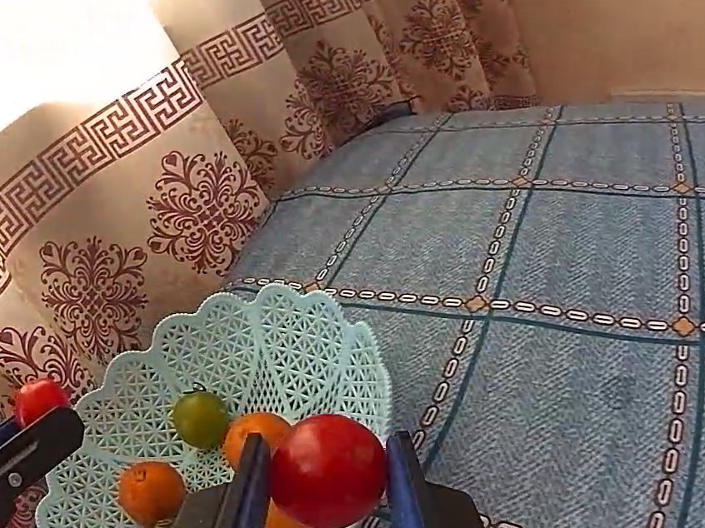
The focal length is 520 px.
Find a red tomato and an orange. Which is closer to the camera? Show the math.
Red tomato: pixel (330, 468), depth ≈ 11.3 cm
Orange: pixel (256, 420), depth ≈ 26.5 cm
Depths: 11.3 < 26.5
Answer: red tomato
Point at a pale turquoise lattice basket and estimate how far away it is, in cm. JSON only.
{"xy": [283, 351], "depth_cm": 31.5}
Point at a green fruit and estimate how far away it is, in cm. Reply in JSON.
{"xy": [200, 415], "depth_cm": 29.7}
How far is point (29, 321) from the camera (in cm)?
32.3
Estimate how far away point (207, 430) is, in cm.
29.7
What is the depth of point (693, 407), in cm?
20.0
